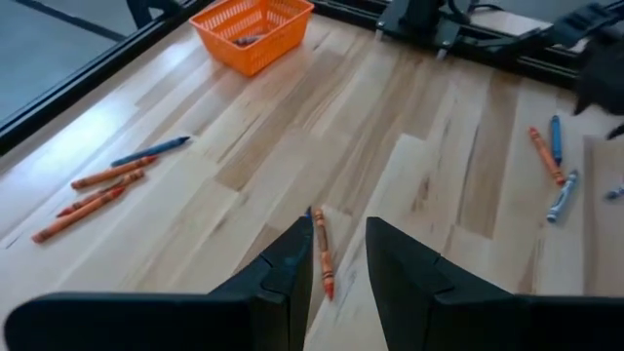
**Fingertips to the orange crayon near [68, 219], what's the distance in m? Roughly is fine. Number only.**
0.34

**If the gripper moves 0.41 metres in the direction it points, is it still short of the blue crayon near [172, 144], or not?**
no

**How far is the red-orange crayon near [540, 144] from me, looking through this camera in m? Roughly is fine. Number only.**
0.40

**To get my fingers lined up with the blue crayon near [172, 144], which way and how far do I move sideways in m? Roughly is fine.**
left: 0.18

**Quick one: lateral offset from the jaws to the red-orange crayon near [540, 144] in m? Roughly is fine.**
right: 0.28

